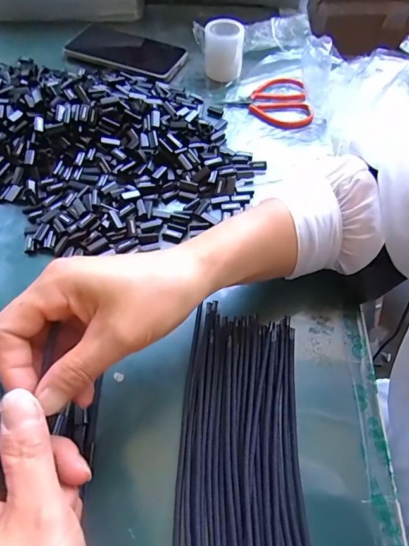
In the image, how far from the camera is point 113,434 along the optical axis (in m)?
0.311

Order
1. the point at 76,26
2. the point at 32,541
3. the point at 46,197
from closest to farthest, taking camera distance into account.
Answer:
the point at 32,541, the point at 46,197, the point at 76,26

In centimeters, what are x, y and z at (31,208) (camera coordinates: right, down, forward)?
(-17.4, -6.5, 36.2)

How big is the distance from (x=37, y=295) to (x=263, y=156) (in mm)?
302

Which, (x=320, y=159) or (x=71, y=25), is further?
(x=71, y=25)

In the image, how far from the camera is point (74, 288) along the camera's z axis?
18.6cm

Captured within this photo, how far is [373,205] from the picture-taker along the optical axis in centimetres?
25.3

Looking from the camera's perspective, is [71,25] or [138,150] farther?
[71,25]

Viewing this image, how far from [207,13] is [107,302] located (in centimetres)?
57.3

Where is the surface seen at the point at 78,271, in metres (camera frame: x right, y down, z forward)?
(-0.067, -0.001, 0.189)

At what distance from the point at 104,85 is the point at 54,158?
0.114 metres

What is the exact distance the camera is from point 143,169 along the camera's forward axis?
1.209ft

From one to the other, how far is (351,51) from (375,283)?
3.766 feet

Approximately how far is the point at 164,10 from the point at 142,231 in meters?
0.472

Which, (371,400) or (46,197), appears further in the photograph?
(46,197)

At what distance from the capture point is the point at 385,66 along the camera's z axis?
1.510 feet

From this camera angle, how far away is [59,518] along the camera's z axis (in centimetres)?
14.8

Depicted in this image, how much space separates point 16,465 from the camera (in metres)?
0.154

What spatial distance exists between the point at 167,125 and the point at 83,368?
0.296 meters

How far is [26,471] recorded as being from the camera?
153 millimetres

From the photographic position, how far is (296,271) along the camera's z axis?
28.3 cm

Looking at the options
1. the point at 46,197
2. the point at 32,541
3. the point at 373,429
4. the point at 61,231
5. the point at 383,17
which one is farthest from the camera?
the point at 383,17

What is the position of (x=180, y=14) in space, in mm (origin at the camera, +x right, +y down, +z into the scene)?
(-40, -423, 596)
